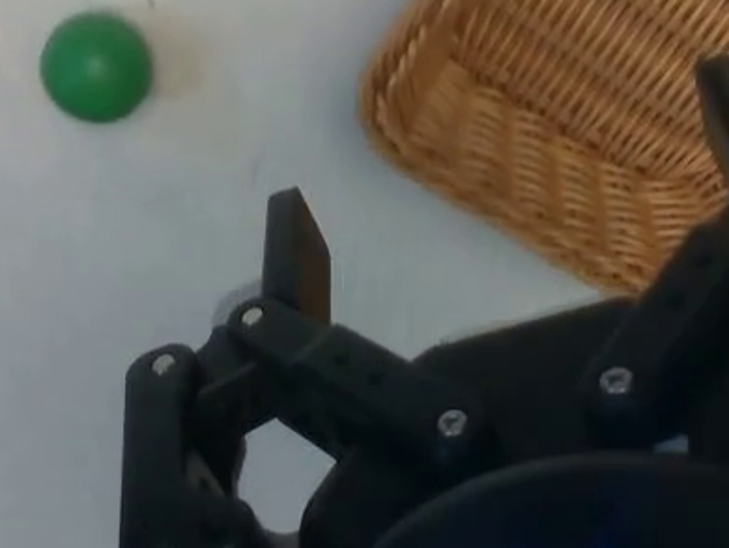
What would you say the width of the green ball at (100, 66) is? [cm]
4.3 cm
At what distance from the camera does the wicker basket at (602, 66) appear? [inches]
Its depth is about 17.8 in.
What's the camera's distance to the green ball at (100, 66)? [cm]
It's 44.2 cm away.
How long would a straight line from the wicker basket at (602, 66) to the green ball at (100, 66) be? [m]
0.197 m or so.
